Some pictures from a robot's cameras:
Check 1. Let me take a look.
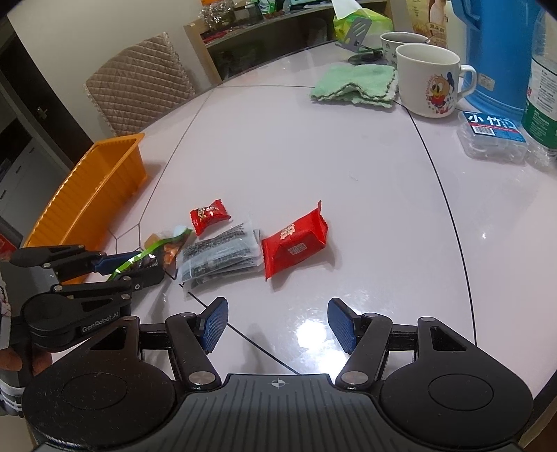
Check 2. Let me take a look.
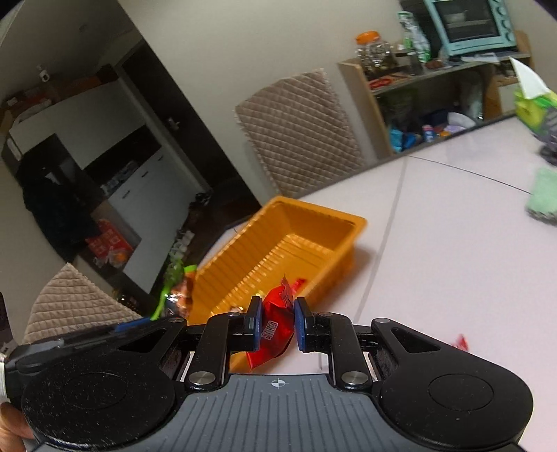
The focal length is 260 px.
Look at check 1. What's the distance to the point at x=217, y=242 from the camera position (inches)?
9.0
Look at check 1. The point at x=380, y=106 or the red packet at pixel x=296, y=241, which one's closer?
red packet at pixel x=296, y=241
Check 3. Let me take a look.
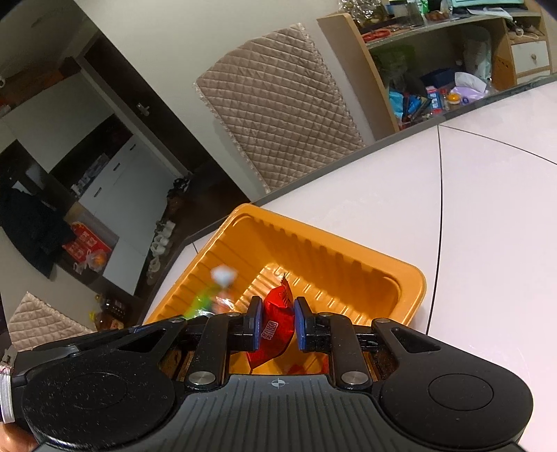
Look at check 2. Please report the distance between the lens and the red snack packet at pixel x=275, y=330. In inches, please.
5.0
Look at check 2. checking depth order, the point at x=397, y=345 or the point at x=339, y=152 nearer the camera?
point at x=397, y=345
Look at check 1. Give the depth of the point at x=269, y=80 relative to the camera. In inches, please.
17.9
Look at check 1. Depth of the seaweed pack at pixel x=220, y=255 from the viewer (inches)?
8.6
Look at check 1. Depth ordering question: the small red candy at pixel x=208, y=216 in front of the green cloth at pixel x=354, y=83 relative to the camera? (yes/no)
Yes.
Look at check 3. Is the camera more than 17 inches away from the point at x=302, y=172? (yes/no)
Yes.
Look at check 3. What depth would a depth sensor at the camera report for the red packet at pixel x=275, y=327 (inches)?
4.9
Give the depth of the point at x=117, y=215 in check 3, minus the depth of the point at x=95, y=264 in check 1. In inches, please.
69.2
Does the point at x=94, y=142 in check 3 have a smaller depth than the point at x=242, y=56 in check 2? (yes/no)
No.
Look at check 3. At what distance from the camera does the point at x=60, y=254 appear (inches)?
64.8
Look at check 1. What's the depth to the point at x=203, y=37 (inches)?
31.5
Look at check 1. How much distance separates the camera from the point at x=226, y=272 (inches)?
8.8
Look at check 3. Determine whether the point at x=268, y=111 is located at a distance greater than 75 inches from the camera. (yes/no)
No.
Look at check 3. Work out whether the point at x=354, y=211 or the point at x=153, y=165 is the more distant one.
point at x=153, y=165
